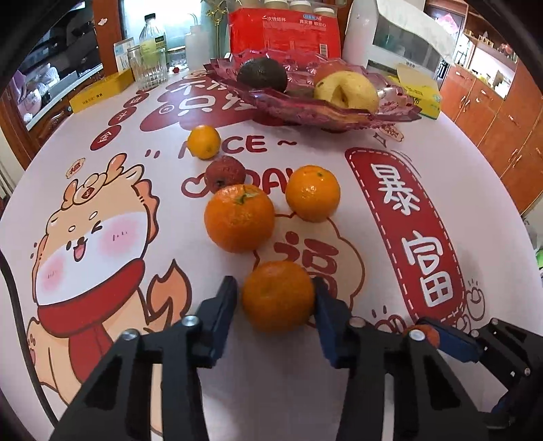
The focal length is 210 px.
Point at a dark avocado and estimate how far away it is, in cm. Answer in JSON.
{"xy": [263, 72], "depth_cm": 16.8}
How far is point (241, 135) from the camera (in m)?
0.212
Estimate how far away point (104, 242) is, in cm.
13.5
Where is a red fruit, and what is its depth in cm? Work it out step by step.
Location: (225, 172)
Endpoints: (204, 179), (243, 166)
Apparent size = sqrt((243 - 204)^2 + (179 - 166)^2) = 41 px
Actual size ≈ 3.1 cm
Distance = focal length * actual size / apparent size = 210 * 3.1 / 41 = 15.9 cm
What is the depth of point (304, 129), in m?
0.227
